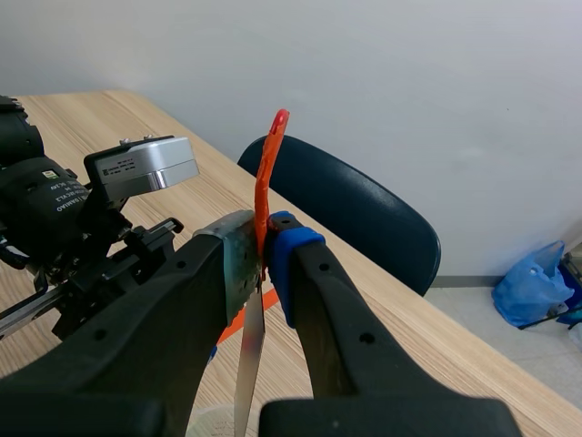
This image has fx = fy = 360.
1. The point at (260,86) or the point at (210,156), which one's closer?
point at (210,156)
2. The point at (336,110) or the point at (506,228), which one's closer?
point at (336,110)
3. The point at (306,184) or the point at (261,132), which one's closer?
point at (306,184)
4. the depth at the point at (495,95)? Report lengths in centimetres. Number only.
109.5
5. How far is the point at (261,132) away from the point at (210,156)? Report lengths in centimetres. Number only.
32.2
